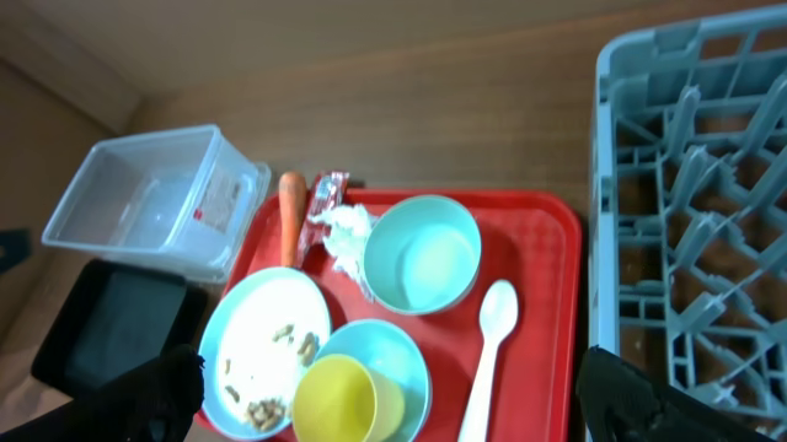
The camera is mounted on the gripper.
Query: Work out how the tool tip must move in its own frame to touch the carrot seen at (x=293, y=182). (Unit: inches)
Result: Left 4.9 in, then down 3.7 in, then forward 15.9 in.
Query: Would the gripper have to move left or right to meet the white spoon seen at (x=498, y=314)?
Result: Right.
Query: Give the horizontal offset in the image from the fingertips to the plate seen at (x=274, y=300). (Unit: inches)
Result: Left 5.5 in.
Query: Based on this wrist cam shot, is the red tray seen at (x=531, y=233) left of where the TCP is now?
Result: No.
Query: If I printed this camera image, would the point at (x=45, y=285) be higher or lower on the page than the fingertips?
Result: Higher.
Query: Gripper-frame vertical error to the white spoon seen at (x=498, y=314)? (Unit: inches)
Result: Down 6.2 in.
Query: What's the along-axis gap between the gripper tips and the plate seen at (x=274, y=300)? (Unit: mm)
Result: ~324 mm.
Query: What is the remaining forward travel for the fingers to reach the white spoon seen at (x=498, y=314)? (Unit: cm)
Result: ~22.2 cm.
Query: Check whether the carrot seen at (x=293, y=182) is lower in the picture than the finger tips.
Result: No.
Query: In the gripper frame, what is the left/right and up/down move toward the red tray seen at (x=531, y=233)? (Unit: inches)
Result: Right 5.4 in, then down 4.1 in.
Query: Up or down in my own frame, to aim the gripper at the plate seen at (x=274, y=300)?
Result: Down.
